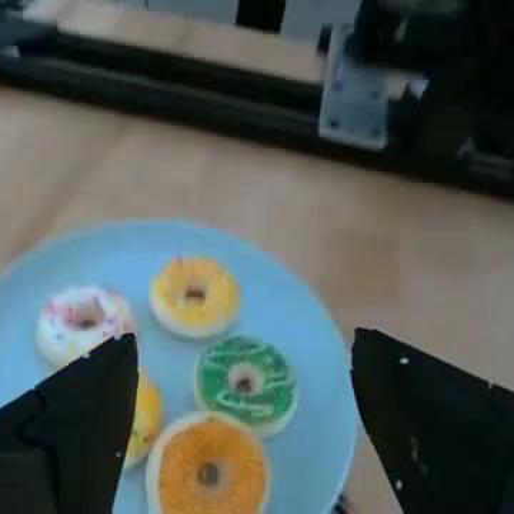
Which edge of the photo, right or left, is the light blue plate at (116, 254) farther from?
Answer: Right
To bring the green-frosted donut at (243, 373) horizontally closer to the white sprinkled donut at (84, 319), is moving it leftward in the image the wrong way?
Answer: No
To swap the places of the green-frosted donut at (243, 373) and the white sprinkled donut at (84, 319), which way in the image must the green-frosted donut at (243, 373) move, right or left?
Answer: Left
